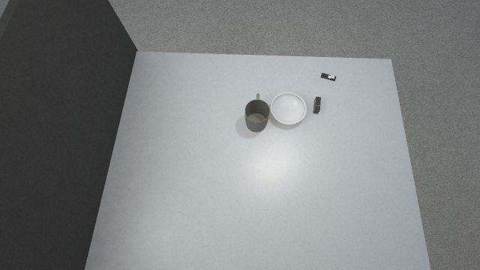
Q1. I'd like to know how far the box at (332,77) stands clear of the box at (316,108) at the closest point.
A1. 10.1 cm

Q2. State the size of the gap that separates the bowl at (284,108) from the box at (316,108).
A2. 3.1 cm

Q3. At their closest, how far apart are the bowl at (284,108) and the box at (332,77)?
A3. 13.9 cm

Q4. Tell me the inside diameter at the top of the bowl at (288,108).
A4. 11.7 cm

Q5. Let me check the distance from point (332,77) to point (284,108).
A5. 22.6 cm

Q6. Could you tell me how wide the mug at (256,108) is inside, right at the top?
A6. 8.0 cm

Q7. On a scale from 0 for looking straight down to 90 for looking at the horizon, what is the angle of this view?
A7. 21°

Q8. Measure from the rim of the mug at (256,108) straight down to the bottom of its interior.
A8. 9.5 cm

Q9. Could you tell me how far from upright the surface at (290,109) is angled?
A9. 90°

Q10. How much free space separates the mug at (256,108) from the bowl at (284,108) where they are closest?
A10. 1.7 cm

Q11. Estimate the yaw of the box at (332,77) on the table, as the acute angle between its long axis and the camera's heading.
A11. 68°

